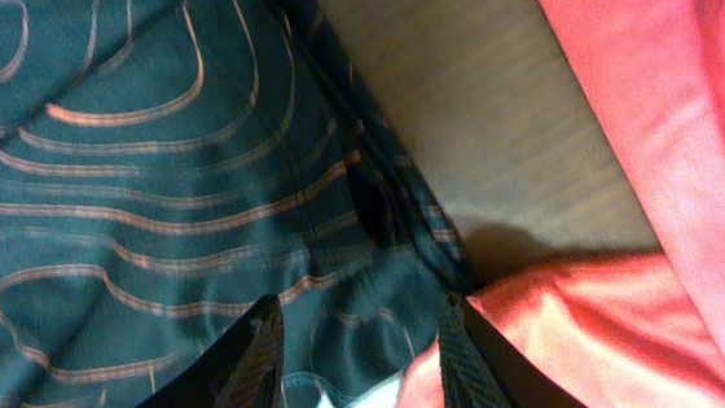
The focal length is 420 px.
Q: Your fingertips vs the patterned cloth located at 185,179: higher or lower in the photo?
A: lower
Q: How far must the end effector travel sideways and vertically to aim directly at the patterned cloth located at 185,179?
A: 5.2 cm left, then 1.7 cm up
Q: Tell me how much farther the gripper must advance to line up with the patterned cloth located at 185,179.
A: 4.1 cm
